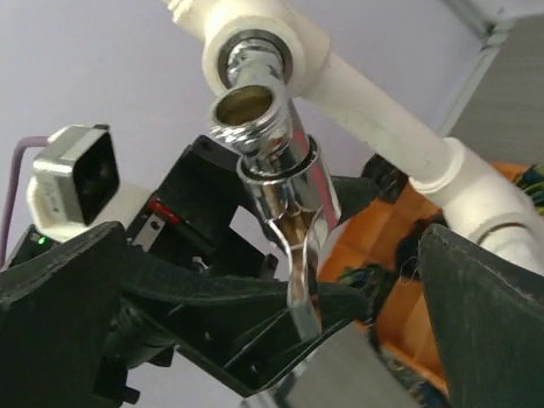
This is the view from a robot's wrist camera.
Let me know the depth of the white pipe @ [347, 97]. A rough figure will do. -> Roughly 0.23 meters.
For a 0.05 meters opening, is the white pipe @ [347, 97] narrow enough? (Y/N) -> Y
